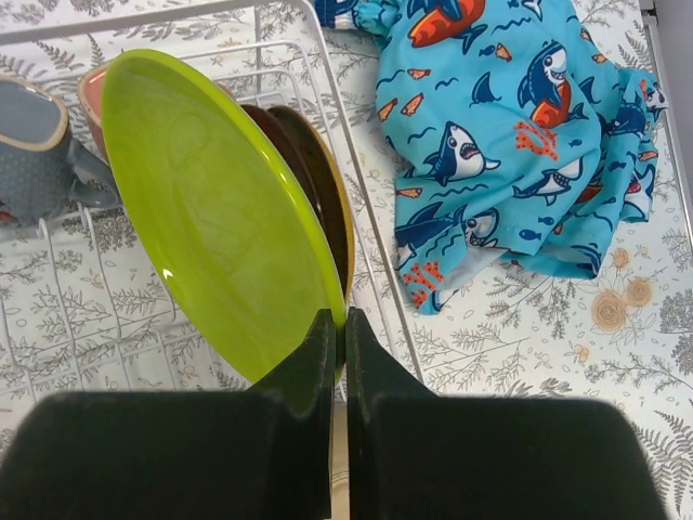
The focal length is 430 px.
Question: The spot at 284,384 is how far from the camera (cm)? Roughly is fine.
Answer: About 8 centimetres.

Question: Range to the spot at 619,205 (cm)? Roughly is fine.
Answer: The camera is 34 centimetres from the spot at 619,205.

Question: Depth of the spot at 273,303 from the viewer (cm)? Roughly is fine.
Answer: That's 19 centimetres.

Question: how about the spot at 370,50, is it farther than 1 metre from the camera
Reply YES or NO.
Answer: NO

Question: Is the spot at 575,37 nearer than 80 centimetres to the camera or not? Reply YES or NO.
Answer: YES

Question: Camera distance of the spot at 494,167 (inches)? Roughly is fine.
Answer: It's 13 inches away.

